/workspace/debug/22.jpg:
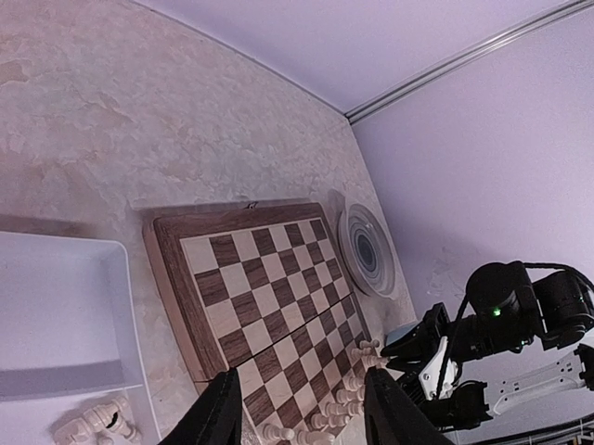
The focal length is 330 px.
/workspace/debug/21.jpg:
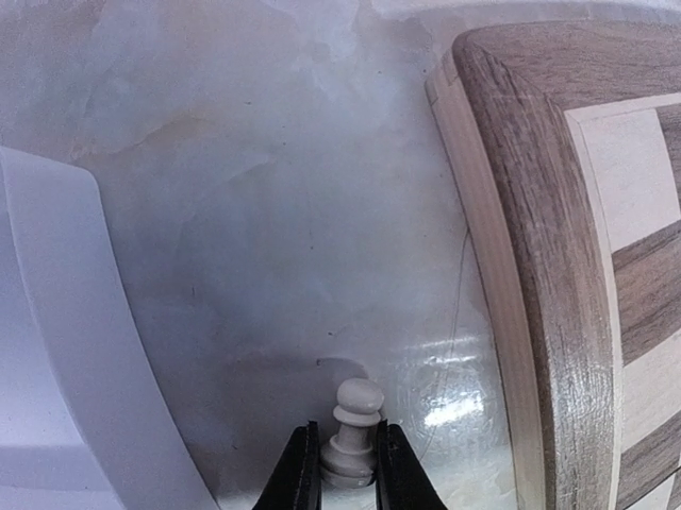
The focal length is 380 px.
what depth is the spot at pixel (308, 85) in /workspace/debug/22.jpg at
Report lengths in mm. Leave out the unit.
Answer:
744
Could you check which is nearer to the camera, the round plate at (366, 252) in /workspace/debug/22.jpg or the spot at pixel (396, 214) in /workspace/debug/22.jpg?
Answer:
round plate at (366, 252) in /workspace/debug/22.jpg
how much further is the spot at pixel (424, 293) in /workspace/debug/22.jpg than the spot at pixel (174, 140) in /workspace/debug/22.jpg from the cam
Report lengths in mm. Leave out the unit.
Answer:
456
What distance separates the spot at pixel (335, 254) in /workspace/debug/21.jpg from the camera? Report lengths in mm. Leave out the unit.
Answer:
92
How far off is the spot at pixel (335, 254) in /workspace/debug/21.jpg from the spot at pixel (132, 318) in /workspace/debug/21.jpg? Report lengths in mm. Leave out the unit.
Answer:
58
